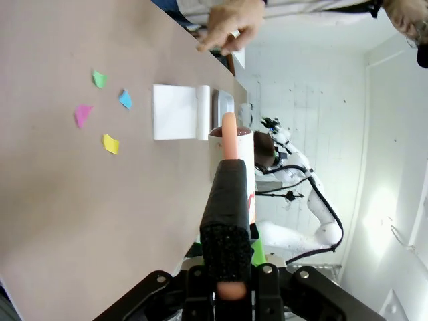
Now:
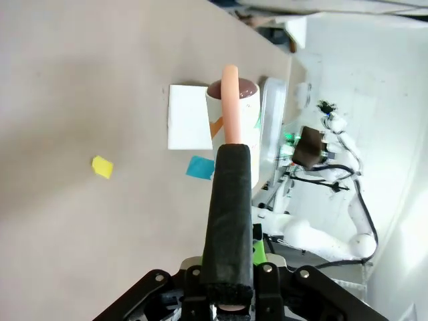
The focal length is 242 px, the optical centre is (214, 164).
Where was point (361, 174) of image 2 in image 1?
[314, 171]
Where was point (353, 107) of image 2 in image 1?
[295, 120]
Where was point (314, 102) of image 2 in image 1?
[257, 121]
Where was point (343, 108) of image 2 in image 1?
[285, 122]
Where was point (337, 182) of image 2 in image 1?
[290, 191]
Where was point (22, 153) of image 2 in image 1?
[53, 116]
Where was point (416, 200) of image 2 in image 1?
[371, 195]
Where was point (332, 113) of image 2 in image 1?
[275, 126]
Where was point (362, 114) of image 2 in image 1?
[305, 126]
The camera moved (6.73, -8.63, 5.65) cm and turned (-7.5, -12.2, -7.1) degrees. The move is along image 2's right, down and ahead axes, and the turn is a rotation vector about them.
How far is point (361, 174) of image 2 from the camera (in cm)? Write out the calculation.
Match in image 1: (314, 171)
Lens distortion: too large to triangulate
Depth ≈ 102.4 cm
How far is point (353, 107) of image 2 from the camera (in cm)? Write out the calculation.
Match in image 1: (295, 120)
Lens distortion: too large to triangulate
Depth ≈ 330.5 cm
